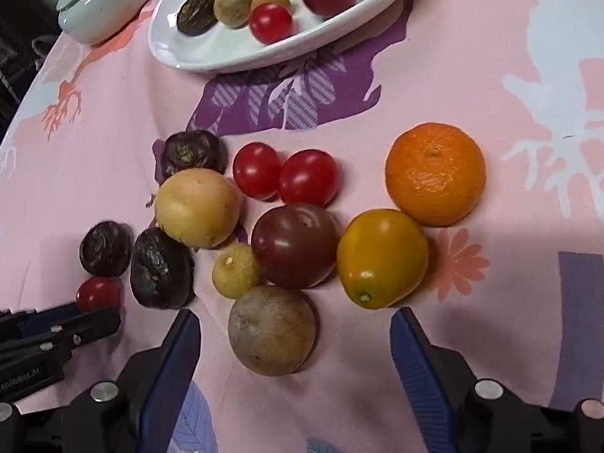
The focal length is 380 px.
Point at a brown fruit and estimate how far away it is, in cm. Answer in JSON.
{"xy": [272, 329], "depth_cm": 15.3}
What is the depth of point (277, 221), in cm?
16.4
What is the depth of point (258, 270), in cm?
18.1
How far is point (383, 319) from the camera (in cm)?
16.3
